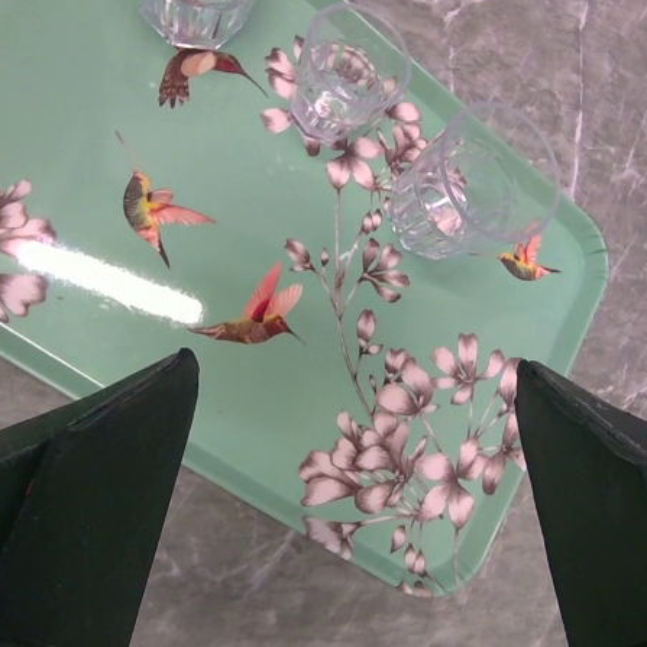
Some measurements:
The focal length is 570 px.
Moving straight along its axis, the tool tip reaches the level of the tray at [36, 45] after 23 centimetres.
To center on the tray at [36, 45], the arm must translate left.
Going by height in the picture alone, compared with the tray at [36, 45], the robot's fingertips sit lower.
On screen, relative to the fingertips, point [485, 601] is lower.
